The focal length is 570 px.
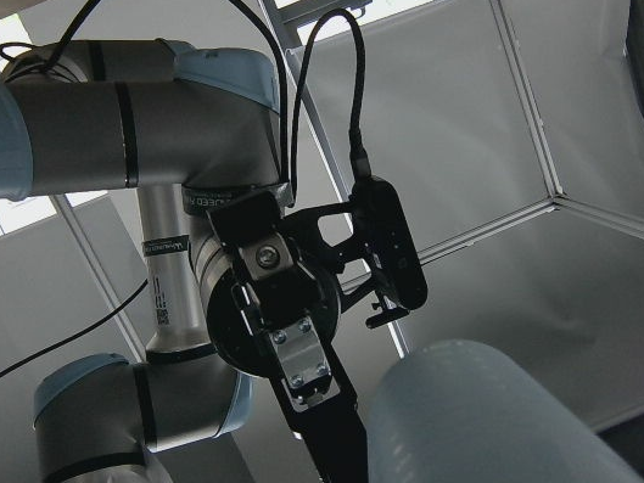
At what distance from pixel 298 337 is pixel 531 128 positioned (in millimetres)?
1353

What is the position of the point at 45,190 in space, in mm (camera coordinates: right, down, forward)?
(-188, -35, 390)

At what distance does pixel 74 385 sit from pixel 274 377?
48.4 centimetres

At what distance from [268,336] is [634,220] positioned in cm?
114.3

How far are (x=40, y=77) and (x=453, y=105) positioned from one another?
2426 millimetres

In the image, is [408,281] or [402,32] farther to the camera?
[402,32]

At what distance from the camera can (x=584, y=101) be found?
9.543 feet

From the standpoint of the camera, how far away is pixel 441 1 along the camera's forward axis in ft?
8.604

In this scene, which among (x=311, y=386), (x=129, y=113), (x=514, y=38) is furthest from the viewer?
(x=514, y=38)

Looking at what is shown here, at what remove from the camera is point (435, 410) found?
0.141 meters

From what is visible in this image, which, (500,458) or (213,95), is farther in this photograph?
(213,95)

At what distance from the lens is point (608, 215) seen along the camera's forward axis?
1.254 metres

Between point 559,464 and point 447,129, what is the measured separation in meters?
2.730

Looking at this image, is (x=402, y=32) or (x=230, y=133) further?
(x=402, y=32)

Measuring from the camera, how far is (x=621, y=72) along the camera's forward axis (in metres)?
2.908

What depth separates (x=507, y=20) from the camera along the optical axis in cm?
138.2

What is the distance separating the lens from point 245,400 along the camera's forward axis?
2.373 ft

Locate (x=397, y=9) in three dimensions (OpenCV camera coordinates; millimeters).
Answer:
(367, -1129, 2723)

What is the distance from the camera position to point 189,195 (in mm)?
432

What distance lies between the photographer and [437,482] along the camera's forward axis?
113 mm

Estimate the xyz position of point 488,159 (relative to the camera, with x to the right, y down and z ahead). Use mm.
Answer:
(824, -403, 2769)

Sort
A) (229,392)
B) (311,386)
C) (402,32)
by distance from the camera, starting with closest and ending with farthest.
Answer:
(311,386), (229,392), (402,32)

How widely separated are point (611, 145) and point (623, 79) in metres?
0.345
